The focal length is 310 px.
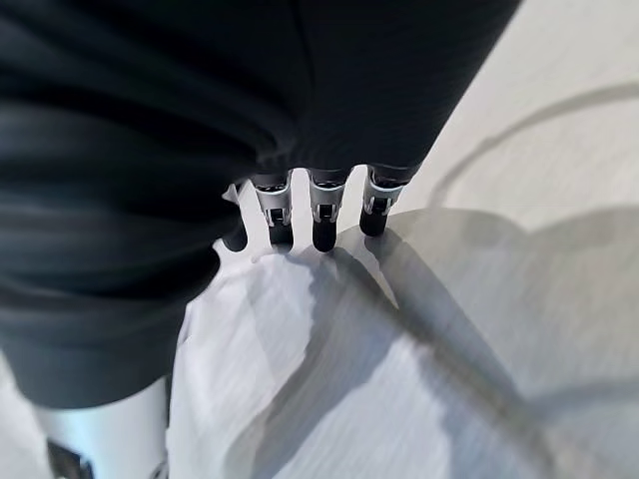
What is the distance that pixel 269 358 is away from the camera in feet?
0.59

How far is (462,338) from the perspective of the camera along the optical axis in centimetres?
12.2

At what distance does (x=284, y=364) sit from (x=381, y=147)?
12.7 cm

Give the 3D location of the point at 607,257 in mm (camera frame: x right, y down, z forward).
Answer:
(108, 1, 112)

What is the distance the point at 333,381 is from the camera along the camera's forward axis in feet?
0.48

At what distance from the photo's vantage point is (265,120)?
0.208 ft

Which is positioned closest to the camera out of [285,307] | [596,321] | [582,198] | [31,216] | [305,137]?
[31,216]

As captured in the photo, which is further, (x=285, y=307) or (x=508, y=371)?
(x=285, y=307)

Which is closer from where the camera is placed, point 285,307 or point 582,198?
point 582,198

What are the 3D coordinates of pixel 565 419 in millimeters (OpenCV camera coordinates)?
(77, 49, 93)

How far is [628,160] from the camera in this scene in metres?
0.12

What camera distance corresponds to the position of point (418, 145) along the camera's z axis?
0.09 metres

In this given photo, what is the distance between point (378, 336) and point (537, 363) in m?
0.05

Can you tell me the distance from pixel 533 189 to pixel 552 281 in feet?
0.16

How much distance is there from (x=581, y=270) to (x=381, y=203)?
76 millimetres

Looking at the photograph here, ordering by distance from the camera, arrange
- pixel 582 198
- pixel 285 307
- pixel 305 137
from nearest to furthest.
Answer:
pixel 305 137
pixel 582 198
pixel 285 307

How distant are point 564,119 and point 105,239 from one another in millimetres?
191

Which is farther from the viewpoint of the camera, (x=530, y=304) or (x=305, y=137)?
(x=530, y=304)

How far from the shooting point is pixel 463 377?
0.11 metres

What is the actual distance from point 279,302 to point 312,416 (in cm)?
7.1

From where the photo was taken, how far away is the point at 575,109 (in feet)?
0.48

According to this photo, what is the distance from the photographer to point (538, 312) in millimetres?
116

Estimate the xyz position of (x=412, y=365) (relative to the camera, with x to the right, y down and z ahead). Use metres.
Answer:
(0.043, 0.044, 0.125)
